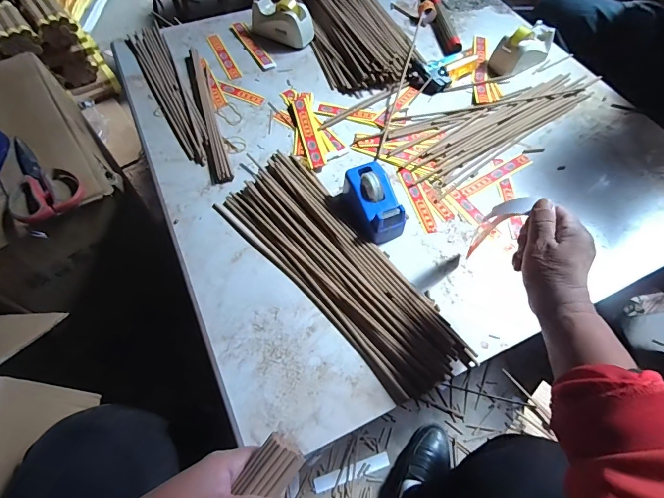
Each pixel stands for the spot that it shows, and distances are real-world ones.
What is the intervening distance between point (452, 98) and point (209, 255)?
485 mm

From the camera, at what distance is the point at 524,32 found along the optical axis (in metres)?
0.665

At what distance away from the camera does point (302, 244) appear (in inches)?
19.89

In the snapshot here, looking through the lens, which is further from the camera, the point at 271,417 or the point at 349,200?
the point at 349,200

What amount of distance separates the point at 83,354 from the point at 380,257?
25.22 inches

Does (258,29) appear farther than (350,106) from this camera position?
Yes

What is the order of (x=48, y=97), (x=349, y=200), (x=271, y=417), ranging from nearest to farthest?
(x=271, y=417) < (x=349, y=200) < (x=48, y=97)

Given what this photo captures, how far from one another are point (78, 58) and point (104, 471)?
115.3cm

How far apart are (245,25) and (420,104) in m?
0.390

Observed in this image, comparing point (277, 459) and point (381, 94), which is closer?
point (277, 459)

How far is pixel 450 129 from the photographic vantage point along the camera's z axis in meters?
0.618

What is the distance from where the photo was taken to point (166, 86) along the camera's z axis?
655 millimetres

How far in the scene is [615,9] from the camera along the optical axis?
0.788 m

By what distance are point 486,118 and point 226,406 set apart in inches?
22.71

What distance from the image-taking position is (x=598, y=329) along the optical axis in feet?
1.006

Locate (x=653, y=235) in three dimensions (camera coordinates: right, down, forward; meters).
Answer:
(0.450, -0.018, 0.537)

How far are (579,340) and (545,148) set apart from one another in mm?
411

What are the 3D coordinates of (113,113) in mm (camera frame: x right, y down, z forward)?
(-684, -424, 1203)

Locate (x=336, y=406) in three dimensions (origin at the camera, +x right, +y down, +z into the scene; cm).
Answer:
(0.5, 16.8, 40.9)

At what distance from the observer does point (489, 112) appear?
0.641 metres

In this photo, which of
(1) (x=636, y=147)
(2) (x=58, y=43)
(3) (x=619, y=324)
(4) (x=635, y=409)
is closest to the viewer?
(4) (x=635, y=409)

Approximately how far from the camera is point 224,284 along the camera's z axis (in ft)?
1.575

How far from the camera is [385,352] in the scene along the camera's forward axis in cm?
43.4
